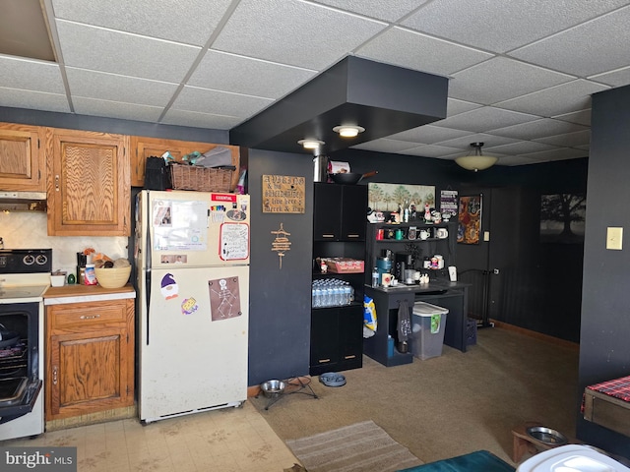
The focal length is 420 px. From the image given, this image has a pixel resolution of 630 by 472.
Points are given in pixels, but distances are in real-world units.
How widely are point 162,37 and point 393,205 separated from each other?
3747mm

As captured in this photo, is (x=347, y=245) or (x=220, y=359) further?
(x=347, y=245)

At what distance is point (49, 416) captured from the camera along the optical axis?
2889 millimetres

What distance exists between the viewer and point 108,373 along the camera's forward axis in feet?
10.0

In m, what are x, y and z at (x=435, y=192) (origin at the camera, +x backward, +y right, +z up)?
(-5.60, 1.62, 0.59)

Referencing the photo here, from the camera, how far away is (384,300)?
4.34m

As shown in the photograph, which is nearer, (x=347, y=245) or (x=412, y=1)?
(x=412, y=1)

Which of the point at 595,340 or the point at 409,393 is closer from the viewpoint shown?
the point at 595,340

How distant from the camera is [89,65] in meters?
2.23

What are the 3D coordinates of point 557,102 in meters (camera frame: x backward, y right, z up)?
(-2.85, 1.66, 0.91)

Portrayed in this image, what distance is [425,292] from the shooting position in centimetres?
477

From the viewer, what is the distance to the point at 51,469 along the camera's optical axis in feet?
8.02

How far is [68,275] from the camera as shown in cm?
336

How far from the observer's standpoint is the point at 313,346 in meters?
3.99

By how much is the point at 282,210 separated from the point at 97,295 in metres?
1.59

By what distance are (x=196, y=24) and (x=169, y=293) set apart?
193 centimetres

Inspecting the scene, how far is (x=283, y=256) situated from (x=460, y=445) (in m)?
2.00

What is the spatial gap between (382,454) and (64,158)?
3.09 m

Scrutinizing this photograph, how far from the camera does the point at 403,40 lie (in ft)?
6.21

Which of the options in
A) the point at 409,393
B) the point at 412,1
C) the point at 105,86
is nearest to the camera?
the point at 412,1

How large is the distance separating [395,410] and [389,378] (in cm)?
68

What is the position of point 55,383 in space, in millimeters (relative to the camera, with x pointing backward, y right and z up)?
(-2895, -1801, -1029)

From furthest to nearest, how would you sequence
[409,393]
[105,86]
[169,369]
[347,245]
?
1. [347,245]
2. [409,393]
3. [169,369]
4. [105,86]
